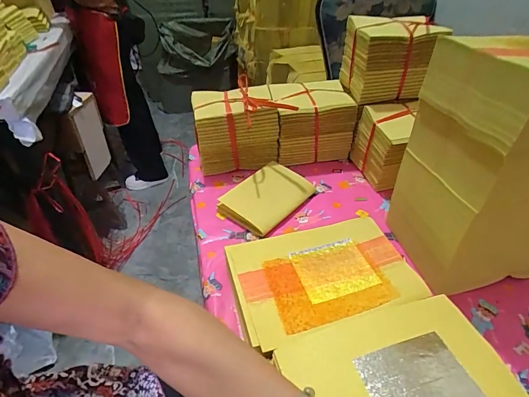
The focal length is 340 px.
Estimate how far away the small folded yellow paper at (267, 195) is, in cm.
64.2
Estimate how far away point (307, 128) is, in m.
0.695
